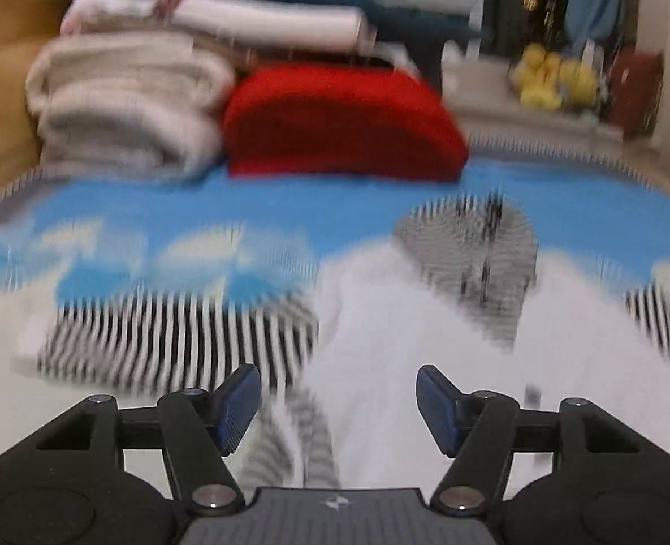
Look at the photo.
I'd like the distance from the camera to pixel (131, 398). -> About 40.9 cm from the camera.
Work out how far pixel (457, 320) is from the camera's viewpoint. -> Roughly 55.4 cm.
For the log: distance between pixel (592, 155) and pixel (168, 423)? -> Estimated: 178.5 cm.
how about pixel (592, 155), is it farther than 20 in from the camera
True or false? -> True
